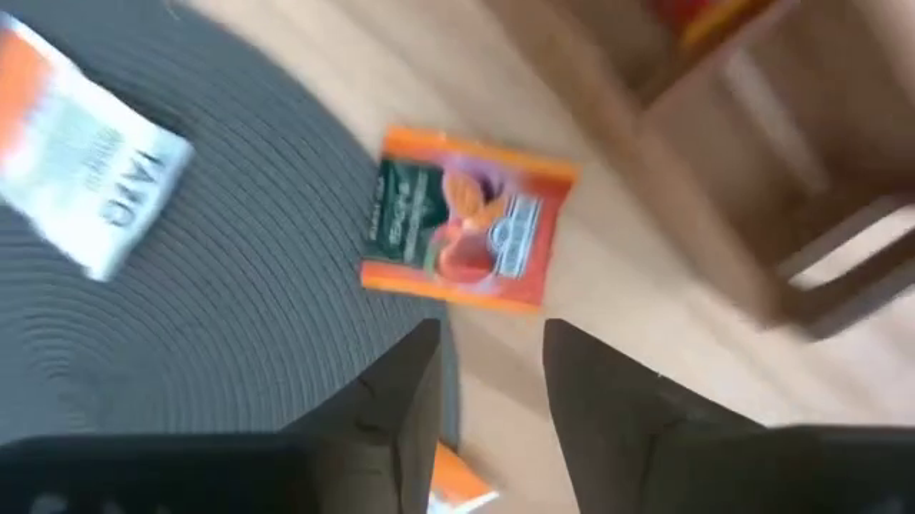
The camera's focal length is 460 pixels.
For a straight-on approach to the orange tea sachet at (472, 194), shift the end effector 3 millimetres left and 15 millimetres up.
